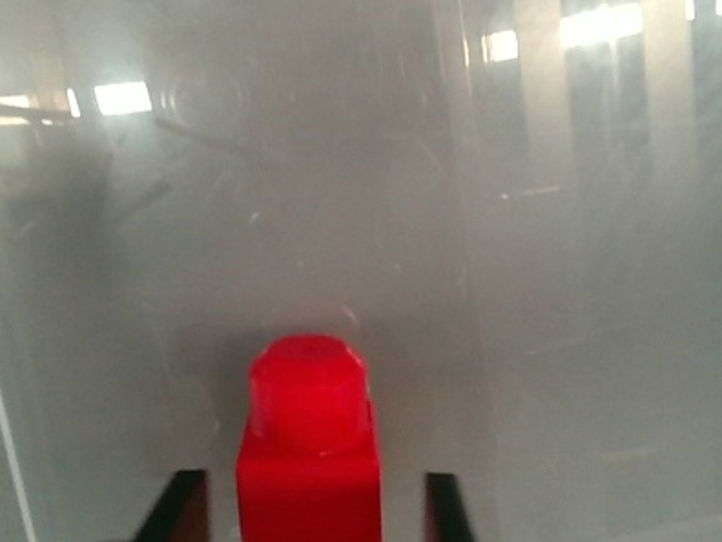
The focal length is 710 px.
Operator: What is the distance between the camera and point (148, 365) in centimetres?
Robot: 18.0 centimetres
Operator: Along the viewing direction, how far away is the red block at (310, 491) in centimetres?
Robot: 14.9 centimetres
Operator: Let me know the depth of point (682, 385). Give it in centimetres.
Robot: 18.5 centimetres
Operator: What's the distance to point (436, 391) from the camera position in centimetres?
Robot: 18.4 centimetres
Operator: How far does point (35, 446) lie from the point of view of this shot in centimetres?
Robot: 18.5 centimetres
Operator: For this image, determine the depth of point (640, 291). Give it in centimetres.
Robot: 17.9 centimetres
